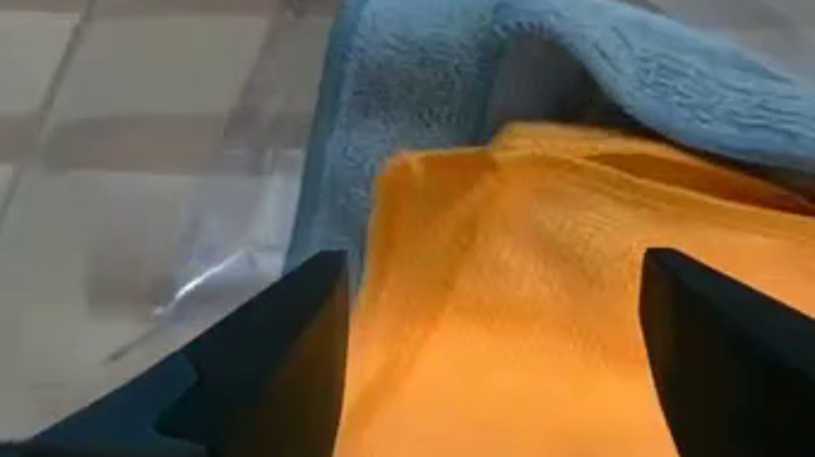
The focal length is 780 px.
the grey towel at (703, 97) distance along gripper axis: 6.0 centimetres
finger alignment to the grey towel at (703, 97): 4.7 centimetres to the right; 0.9 centimetres up
